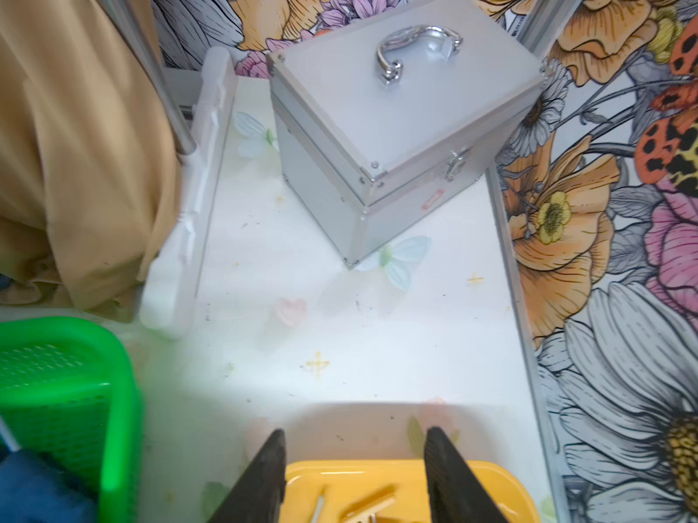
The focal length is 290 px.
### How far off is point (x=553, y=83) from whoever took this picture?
0.410 m

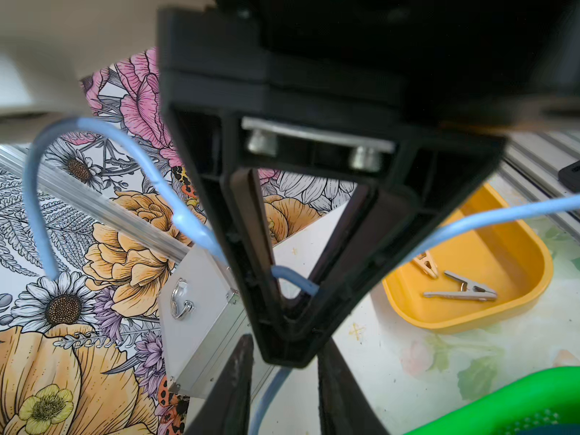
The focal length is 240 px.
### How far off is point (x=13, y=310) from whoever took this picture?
0.403 m

